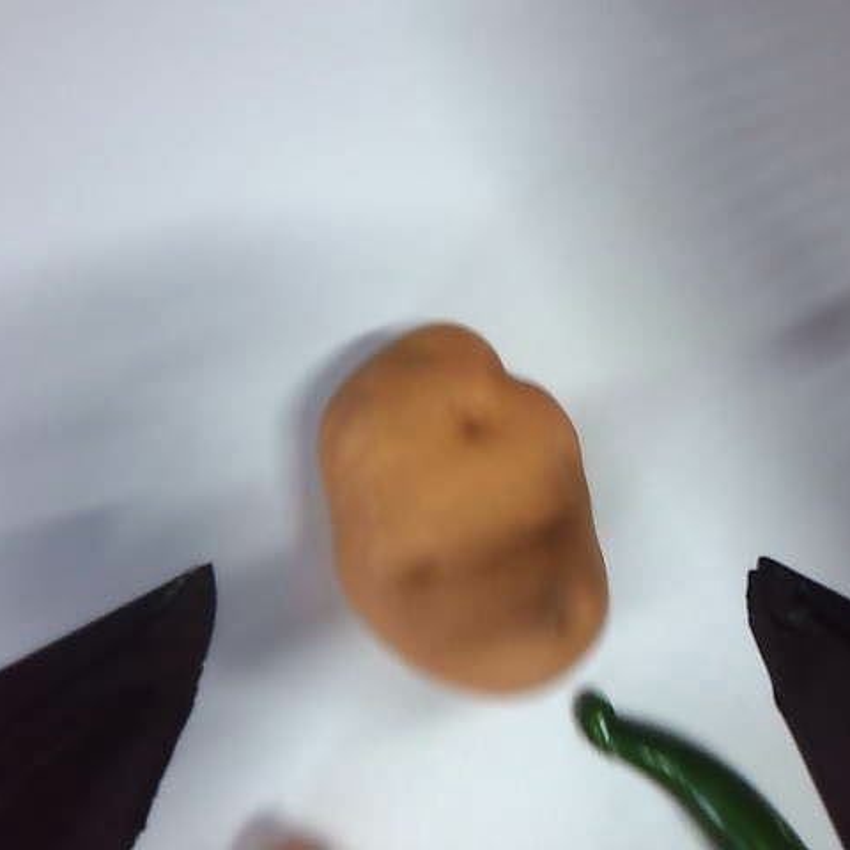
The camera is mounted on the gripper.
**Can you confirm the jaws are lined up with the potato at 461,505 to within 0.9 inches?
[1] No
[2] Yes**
2

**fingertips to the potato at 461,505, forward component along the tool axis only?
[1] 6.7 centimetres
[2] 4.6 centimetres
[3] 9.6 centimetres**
2

